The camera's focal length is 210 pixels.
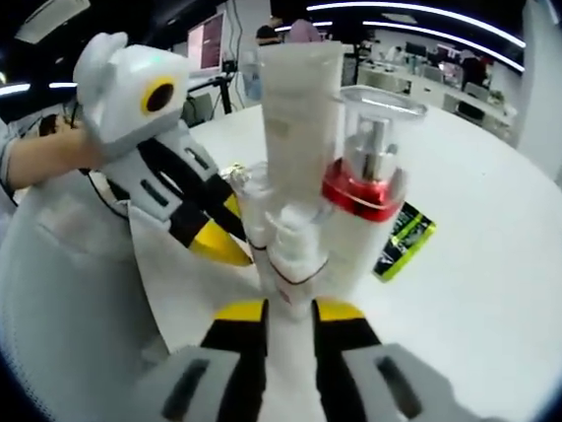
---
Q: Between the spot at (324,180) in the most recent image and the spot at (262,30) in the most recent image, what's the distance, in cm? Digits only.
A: 331.0
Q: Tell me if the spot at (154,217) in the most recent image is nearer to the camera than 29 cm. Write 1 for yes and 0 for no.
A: 1
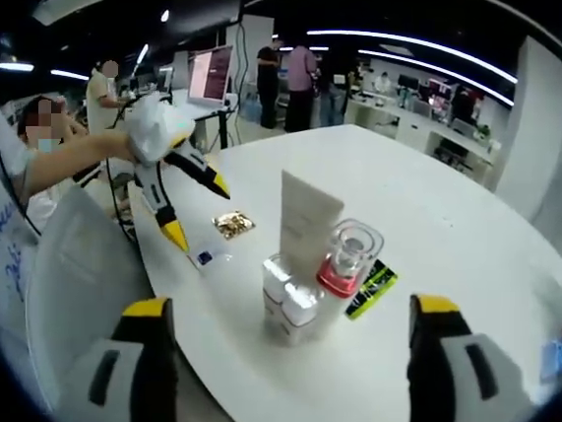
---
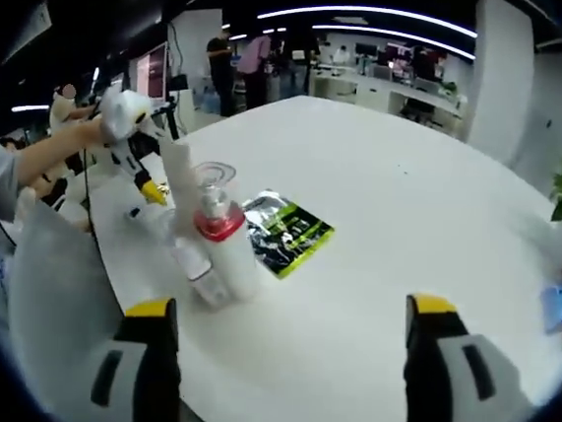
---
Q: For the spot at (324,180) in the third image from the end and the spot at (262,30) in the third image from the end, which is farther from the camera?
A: spot at (262,30) in the third image from the end
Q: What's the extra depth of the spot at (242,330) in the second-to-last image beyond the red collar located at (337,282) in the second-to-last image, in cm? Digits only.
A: 7.9
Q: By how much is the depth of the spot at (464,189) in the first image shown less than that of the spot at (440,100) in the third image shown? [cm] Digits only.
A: 156.8
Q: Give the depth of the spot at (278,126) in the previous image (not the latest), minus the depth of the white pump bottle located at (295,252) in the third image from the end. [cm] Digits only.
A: 314.8
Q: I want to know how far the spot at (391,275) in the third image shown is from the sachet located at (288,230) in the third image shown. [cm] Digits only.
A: 16.8
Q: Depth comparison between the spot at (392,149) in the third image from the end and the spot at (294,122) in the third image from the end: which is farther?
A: spot at (294,122) in the third image from the end
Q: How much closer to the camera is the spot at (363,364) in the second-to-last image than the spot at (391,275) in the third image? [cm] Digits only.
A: 5.6
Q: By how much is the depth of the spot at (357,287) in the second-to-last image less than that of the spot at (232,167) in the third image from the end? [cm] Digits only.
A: 19.8
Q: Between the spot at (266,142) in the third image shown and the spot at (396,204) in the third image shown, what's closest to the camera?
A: spot at (396,204) in the third image shown
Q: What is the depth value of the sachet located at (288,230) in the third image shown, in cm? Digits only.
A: 31.9
